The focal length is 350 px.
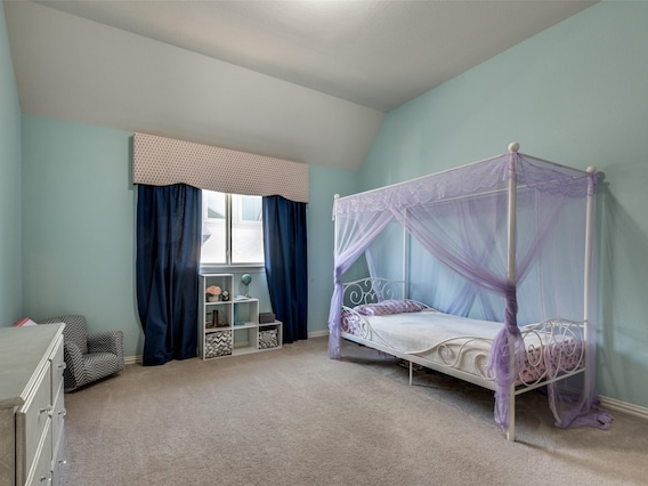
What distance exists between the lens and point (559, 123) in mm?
3345

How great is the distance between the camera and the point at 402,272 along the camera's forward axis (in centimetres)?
497

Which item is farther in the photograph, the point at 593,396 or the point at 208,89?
the point at 208,89

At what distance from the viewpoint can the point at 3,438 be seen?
101 centimetres

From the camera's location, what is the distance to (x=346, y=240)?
4435mm

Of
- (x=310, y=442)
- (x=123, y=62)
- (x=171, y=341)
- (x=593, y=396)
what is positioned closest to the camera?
(x=310, y=442)

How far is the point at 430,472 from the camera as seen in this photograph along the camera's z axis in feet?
6.88

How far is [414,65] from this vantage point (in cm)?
399

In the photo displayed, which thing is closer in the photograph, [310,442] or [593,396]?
[310,442]

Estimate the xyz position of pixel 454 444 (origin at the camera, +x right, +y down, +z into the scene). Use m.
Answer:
(0.91, 1.41, 2.41)

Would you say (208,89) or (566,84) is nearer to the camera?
(566,84)

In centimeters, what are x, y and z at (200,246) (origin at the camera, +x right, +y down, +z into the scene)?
(-157, 5, 438)

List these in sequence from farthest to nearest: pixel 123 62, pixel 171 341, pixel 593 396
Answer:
pixel 171 341 → pixel 123 62 → pixel 593 396

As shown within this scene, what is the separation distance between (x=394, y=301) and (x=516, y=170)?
2.29 m

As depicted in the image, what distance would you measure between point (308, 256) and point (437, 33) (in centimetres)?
333

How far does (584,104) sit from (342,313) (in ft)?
10.7

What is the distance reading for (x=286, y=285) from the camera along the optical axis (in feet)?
16.5

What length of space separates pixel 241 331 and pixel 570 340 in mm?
3769

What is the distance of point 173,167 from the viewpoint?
4.18 metres

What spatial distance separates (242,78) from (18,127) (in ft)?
7.62

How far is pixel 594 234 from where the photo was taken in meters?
3.11

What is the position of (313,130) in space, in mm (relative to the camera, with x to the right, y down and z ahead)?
(-161, -1636, 5035)

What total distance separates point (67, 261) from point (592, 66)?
18.2 ft
